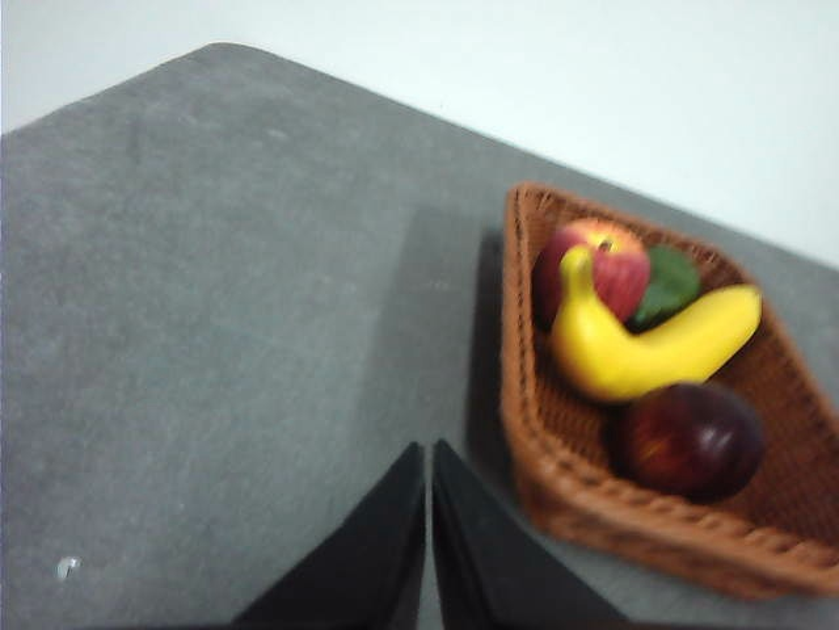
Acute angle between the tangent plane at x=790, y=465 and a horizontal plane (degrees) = 67
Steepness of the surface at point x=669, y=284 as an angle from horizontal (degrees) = 28
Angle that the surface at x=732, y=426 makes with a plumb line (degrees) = 58
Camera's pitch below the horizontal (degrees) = 35
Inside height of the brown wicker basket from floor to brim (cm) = 5.4
